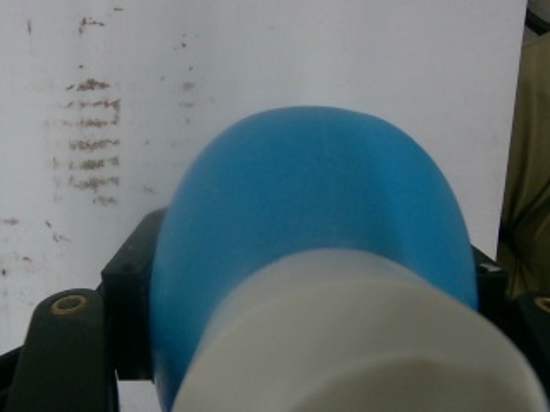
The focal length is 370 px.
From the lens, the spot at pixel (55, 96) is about 20.5 cm away.
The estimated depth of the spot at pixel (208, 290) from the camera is 7.8 cm.
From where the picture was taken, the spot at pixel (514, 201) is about 36.5 cm away.
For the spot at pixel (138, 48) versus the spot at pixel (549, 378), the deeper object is the spot at pixel (138, 48).
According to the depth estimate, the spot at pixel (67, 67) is 20.4 cm from the camera.
